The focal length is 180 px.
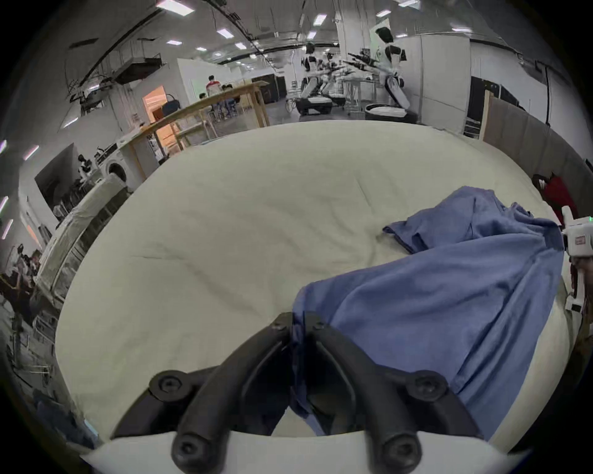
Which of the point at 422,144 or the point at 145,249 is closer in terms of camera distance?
the point at 145,249

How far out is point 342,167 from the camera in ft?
1.161

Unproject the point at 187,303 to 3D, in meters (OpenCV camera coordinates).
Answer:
(-0.139, 0.083, 0.186)

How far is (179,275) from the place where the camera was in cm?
21.7

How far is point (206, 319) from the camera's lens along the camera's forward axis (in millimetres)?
170

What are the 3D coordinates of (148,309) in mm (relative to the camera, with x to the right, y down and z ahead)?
(-217, 105, 183)

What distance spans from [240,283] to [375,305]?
0.149 meters

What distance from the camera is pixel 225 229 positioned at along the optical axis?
0.268 meters

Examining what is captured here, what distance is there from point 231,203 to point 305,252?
0.613ft

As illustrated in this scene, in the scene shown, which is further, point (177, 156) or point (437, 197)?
point (177, 156)

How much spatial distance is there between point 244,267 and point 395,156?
17.26 inches

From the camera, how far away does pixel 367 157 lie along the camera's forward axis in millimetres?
380

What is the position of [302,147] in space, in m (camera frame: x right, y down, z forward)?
(0.017, -0.260, 0.466)

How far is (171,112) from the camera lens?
1406 mm

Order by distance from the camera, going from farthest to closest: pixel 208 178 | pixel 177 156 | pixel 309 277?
pixel 177 156, pixel 208 178, pixel 309 277

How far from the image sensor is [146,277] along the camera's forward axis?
22.3cm

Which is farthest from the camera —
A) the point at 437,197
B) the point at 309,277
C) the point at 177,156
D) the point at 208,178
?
the point at 177,156

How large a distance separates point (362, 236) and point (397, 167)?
9.54 inches

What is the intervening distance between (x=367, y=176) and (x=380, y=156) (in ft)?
0.406

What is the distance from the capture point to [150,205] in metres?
0.409

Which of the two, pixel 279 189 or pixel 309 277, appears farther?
pixel 279 189

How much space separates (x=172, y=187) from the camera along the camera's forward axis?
0.455 m

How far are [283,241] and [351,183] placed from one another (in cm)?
17.6
